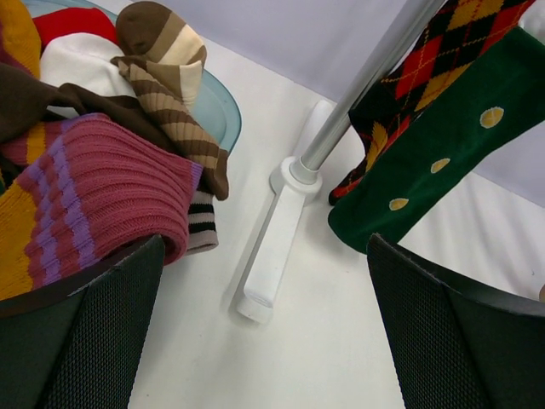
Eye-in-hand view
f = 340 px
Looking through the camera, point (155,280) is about 13.9 centimetres away.
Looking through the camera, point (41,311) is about 7.0 centimetres away.
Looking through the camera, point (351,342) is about 30.8 centimetres away.
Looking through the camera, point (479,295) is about 8.2 centimetres away.
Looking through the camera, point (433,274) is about 9.9 centimetres away.
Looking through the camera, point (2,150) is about 19.9 centimetres away.
